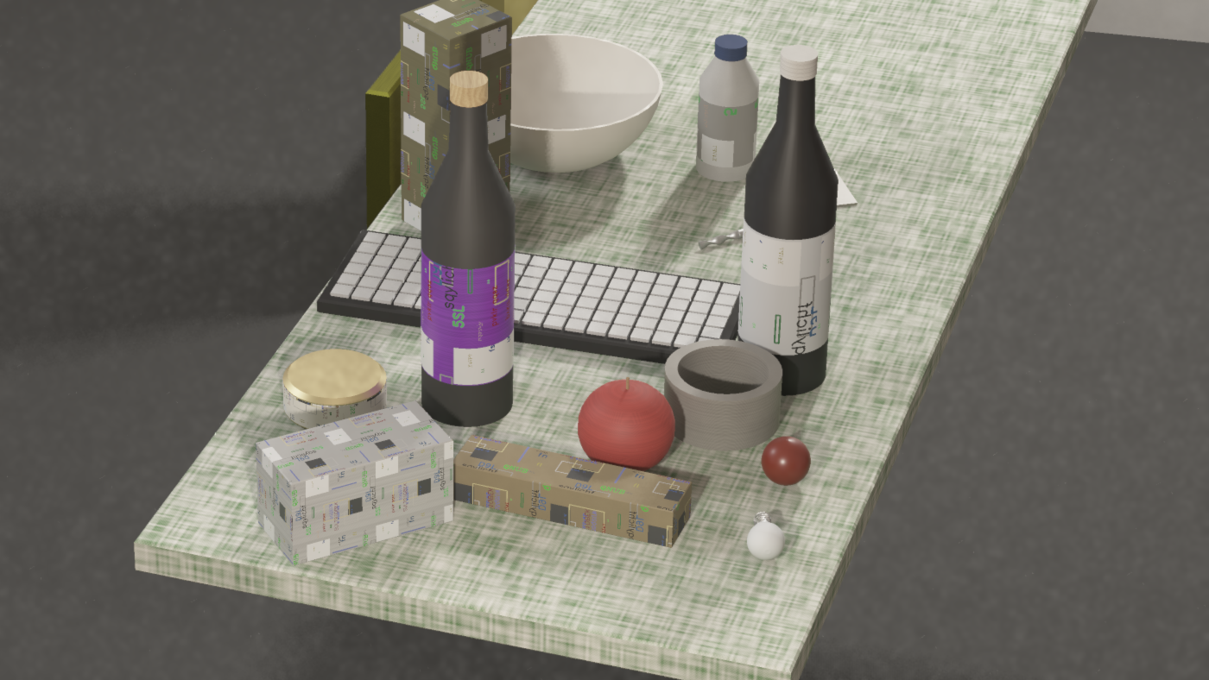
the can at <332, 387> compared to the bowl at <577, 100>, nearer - the can
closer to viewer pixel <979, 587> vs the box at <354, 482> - the box at <354, 482>
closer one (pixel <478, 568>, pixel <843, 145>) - pixel <478, 568>
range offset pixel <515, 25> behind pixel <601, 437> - 182 cm
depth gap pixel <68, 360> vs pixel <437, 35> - 151 cm
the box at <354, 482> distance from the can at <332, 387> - 18 cm
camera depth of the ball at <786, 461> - 291 cm
